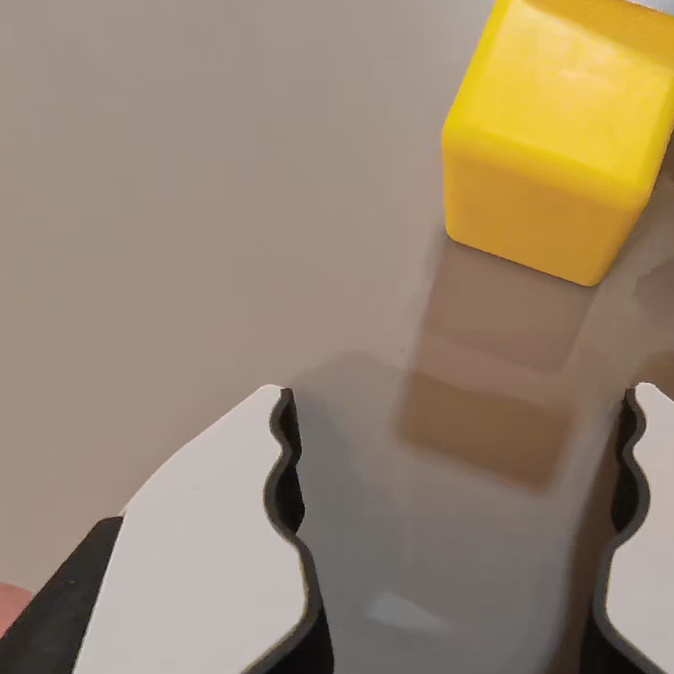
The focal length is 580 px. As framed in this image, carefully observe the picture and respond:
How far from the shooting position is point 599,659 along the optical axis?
6.2cm

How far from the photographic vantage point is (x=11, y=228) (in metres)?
0.18

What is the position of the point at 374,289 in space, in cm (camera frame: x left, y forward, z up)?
(-1.2, 15.3, 1.1)

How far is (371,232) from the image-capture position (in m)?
0.16

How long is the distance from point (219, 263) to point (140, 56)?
6.5 centimetres

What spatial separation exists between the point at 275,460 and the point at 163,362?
6.5cm

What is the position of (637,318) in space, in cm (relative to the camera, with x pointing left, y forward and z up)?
(-7.6, 13.6, 0.5)

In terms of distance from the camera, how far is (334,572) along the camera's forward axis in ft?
0.44

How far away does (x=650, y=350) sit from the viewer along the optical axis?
13.3 cm

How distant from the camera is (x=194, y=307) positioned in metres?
0.16

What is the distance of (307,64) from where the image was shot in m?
0.18

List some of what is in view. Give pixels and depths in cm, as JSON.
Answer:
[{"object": "grey table", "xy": [75, 120], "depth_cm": 18.6}]

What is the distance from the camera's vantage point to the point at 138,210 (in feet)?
0.57
